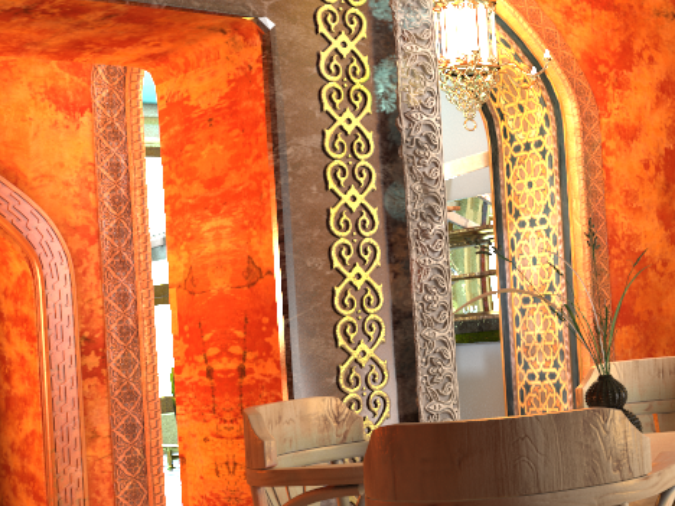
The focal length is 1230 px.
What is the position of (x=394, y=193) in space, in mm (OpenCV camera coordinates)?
(252, -270, 5828)

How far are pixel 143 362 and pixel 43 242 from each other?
0.94 m

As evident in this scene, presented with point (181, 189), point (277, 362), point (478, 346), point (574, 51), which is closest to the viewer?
point (277, 362)

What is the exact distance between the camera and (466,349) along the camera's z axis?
12897 mm

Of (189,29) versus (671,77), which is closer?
(189,29)

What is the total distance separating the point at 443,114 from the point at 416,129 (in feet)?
24.5

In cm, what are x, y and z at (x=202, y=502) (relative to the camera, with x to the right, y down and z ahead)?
(-58, 117, 622)

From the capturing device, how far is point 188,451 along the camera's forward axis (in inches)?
250

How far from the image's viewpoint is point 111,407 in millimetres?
8492

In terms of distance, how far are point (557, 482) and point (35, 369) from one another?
20.3ft

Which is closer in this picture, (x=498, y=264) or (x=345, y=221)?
(x=345, y=221)

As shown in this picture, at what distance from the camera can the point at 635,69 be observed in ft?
36.1

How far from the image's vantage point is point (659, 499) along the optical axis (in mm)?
2736

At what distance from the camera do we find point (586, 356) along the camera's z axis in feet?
34.1

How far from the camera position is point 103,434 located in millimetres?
8465

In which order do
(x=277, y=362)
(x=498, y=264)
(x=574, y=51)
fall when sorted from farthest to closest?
1. (x=498, y=264)
2. (x=574, y=51)
3. (x=277, y=362)

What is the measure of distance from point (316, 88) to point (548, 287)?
556 centimetres

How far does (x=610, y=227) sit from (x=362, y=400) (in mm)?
5561

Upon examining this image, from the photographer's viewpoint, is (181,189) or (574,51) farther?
(574,51)

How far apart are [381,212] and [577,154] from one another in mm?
5066

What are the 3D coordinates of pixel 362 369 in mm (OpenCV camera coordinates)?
(122, 517, 5674)

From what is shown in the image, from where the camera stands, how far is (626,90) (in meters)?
10.9

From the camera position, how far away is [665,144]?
1112 cm
